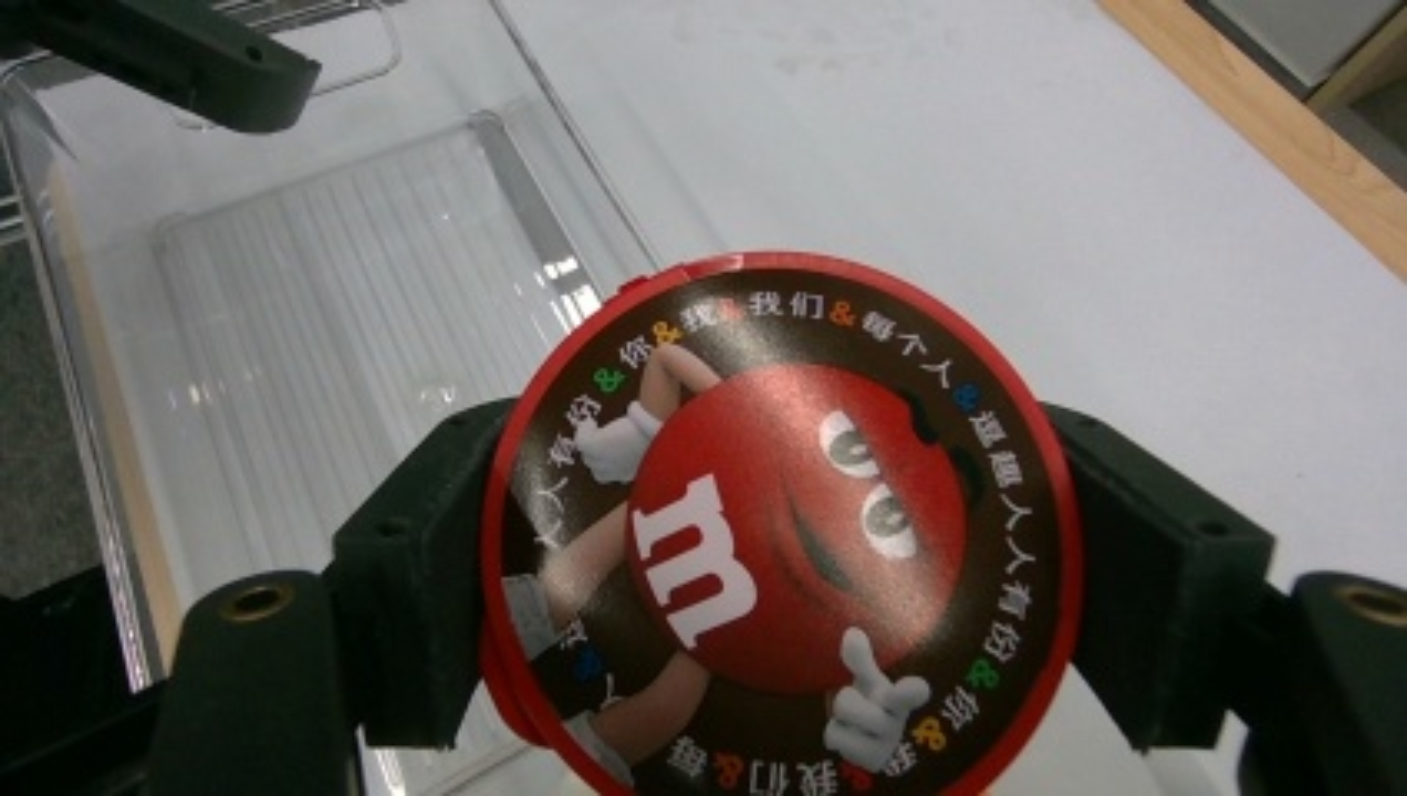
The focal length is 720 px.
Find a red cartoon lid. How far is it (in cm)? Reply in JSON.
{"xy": [784, 529], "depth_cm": 7.4}
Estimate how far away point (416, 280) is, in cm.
28.9
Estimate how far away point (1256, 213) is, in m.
0.332
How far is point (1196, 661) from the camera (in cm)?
6.6
